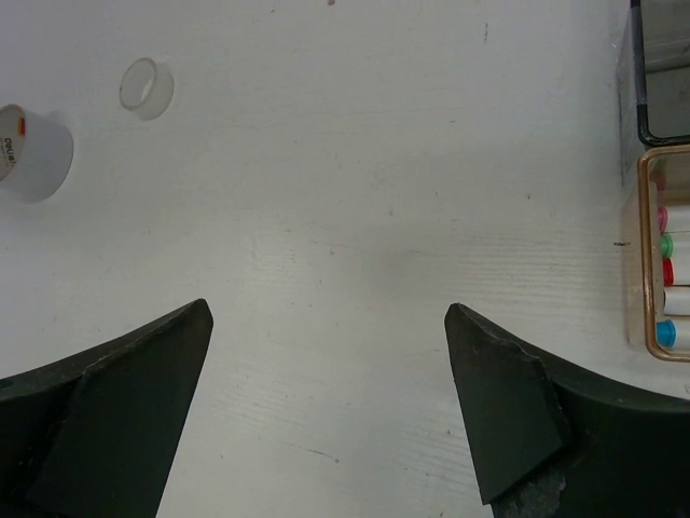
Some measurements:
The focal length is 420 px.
Input: dist the surface at column 458, row 133 to the surface at column 243, row 427?
(a) 5 inches (b) 18 inches (c) 10 inches
Output: (c)
Input: How far does the camera sit from the surface at column 154, row 217?
(a) 14 inches (b) 9 inches
Output: (a)
Input: Depth order question: does the surface at column 236, row 67 come after the surface at column 541, row 473 going away from the camera?
(a) No (b) Yes
Output: (b)
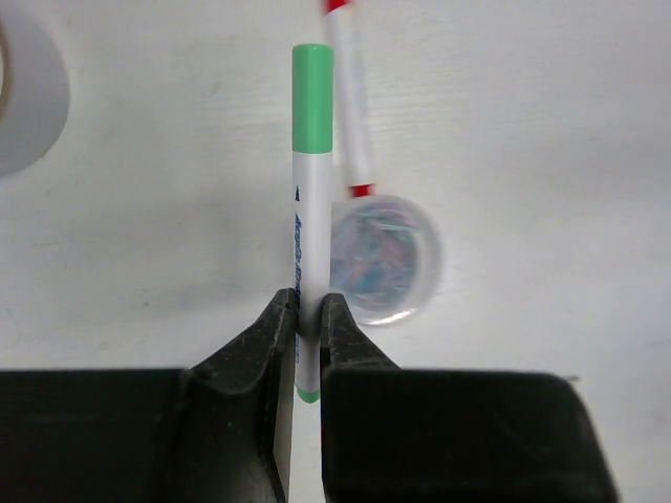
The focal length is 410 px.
Input: dist the surface at column 130, row 209 to the surface at column 411, row 357?
(a) 2 inches (b) 7 inches (c) 4 inches (d) 13 inches
Output: (b)
Input: How far does the camera sit from the surface at column 589, row 276?
(a) 6 inches (b) 10 inches (c) 19 inches
Output: (b)
Input: Depth order question: does the surface at column 602, row 107 come after the surface at column 296, row 411 going away from the camera?
(a) Yes (b) No
Output: (a)
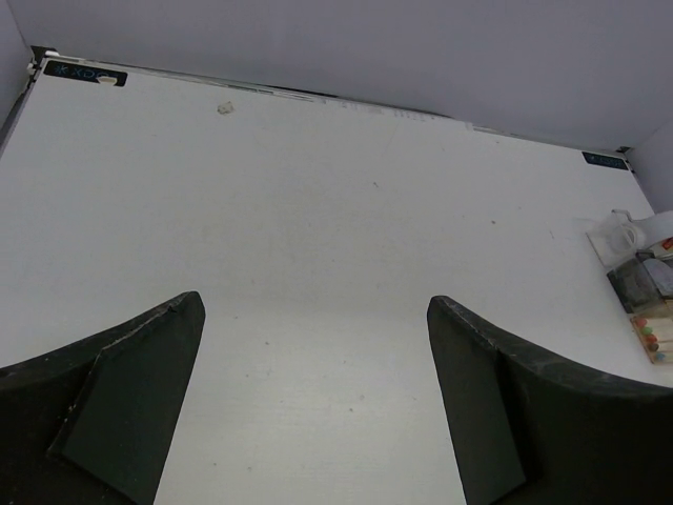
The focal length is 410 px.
Input: dist the surface at column 338, row 318 to the surface at column 372, row 98?
(a) 18 inches (b) 9 inches (c) 25 inches (d) 13 inches
Output: (a)
Input: How far does the camera sit from the surface at column 471, row 369?
(a) 2 inches (b) 9 inches (c) 4 inches (d) 20 inches
Output: (c)
Input: Depth order question: does the surface at column 127, row 243 come after the surface at column 578, row 317 going away from the camera?
(a) No (b) Yes
Output: (a)
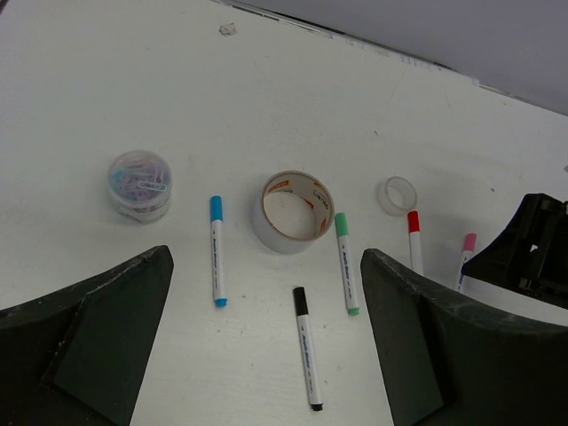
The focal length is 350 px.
Input: dist the surface at column 260, row 403 to the surface at column 341, row 32?
(a) 23 inches (b) 36 inches
Output: (a)
Input: How far does the camera sit from the surface at column 294, row 400?
(a) 14 inches (b) 29 inches
Output: (a)
Input: Depth order question: does the surface at column 532, row 119 come after the surface at column 90, row 179 going away from the camera?
(a) Yes (b) No
Output: (a)
